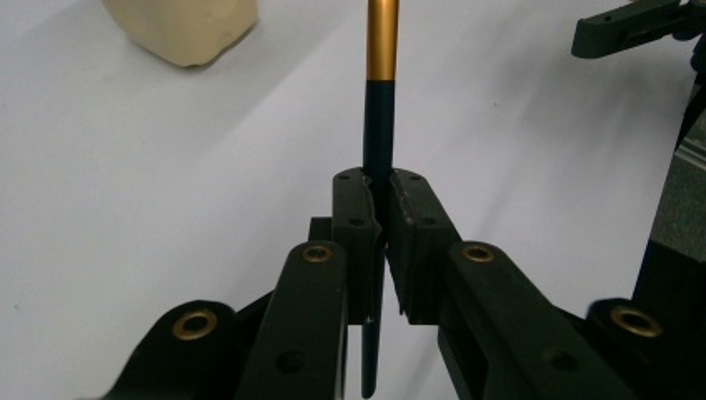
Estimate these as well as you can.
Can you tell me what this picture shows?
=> A black robotic gripper holds a slim dark stick with a gold-coloured section above a white surface, with a cream-coloured object near the top left.
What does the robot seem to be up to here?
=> Gripping a thin stick-like object
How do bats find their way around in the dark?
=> Many bats use echolocation, making calls and listening for the echoes.
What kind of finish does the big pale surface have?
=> It looks plain and smooth, with soft shadows across it.
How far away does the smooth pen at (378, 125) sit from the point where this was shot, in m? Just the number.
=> 0.089
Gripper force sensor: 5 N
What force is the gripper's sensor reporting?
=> 5 N
